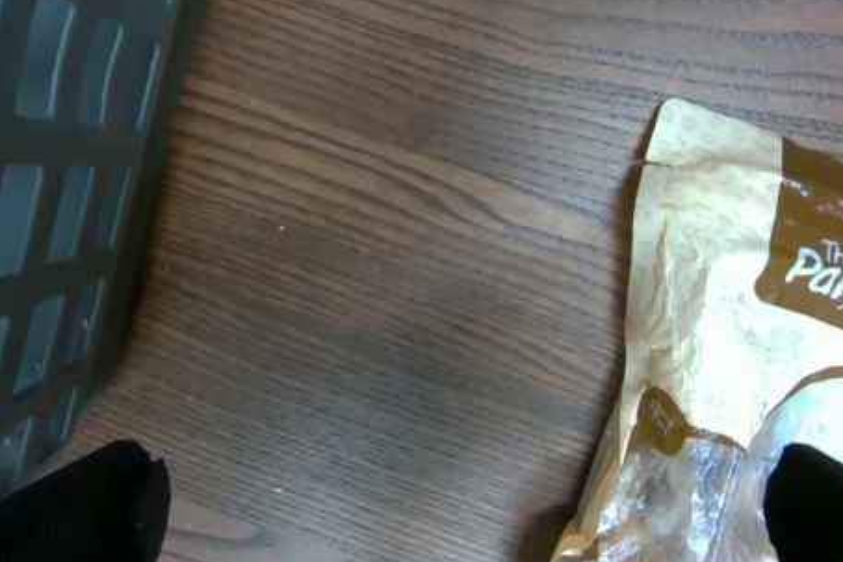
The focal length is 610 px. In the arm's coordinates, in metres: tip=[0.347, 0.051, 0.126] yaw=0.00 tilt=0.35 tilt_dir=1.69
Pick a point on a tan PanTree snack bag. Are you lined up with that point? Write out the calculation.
Tan PanTree snack bag: at (834, 310)
Spot straight below the gripper: (457, 317)
Gap right in the image ≈ 0.123 m
Gap up in the image ≈ 0.010 m
Image right, in the arm's axes = (cos(yaw), sin(yaw)) = (cos(0.00), sin(0.00)) = (1.000, 0.000)
Image up, in the arm's axes = (-sin(yaw), cos(yaw)) = (0.000, 1.000)
Move = gap right · image right + gap up · image up = 0.123 · (1.000, 0.000) + 0.010 · (0.000, 1.000) = (0.123, 0.010) m
New position = tip + move = (0.347, 0.051) + (0.123, 0.010) = (0.470, 0.061) m
Length of the move = √(0.123² + 0.010²) = 0.123 m
Lined up (within 0.02 m)? 0.123 ≥ 0.02, so no
